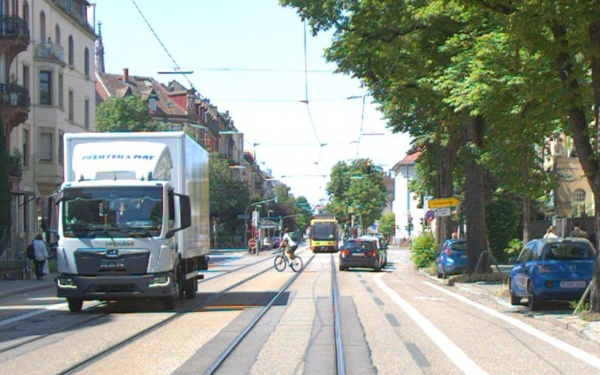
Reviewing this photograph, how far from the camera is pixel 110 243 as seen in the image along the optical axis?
23503 mm

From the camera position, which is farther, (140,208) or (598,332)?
(140,208)

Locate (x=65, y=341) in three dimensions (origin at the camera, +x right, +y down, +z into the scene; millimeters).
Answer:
(-3373, 2109, 16781)

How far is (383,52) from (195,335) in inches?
976

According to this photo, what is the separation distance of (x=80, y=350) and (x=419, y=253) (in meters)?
45.2

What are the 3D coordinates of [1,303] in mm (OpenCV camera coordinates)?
(-6866, 2560, 27085)

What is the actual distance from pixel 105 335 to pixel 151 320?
3.18 metres

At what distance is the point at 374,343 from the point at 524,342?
7.51 ft

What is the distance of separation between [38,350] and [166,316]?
645cm

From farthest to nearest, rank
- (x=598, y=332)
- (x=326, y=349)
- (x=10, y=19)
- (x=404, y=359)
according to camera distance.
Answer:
(x=10, y=19)
(x=598, y=332)
(x=326, y=349)
(x=404, y=359)

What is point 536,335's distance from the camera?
1771 centimetres

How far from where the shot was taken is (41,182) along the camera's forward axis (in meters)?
67.8

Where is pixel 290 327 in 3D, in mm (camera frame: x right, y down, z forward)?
(-151, 2151, 18700)

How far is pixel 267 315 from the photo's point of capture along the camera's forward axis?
70.9ft

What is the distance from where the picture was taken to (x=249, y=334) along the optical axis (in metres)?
17.6

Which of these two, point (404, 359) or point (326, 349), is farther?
point (326, 349)

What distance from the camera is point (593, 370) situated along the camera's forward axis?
13137 millimetres

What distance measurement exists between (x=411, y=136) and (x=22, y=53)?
22446 millimetres

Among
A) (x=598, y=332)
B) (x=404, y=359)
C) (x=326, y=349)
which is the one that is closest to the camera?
(x=404, y=359)

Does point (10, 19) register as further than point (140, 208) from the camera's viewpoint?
Yes

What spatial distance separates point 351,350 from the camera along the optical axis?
1479cm

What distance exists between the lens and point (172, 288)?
23766mm

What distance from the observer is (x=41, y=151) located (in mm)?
67908
